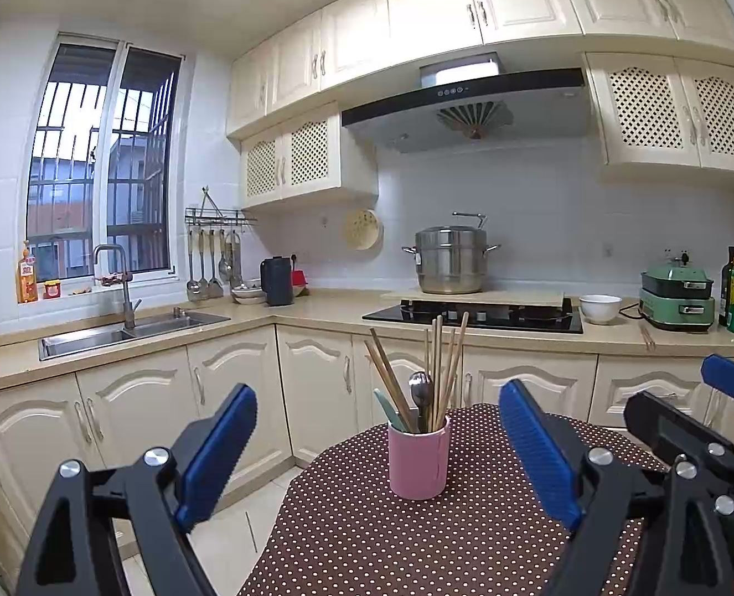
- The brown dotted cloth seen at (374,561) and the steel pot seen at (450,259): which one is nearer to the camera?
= brown dotted cloth
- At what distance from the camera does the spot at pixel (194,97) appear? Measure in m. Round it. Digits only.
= 1.52
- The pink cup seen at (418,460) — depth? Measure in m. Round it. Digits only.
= 0.39
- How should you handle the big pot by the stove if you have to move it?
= Hold it by both side handles and keep it level, in case it is hot or full.
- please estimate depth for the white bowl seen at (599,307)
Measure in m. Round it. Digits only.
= 0.89
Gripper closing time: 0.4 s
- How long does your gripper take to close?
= 0.4 seconds
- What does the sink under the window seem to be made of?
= Stainless steel
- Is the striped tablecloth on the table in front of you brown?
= The tablecloth is brown, but it has white polka dots rather than stripes.
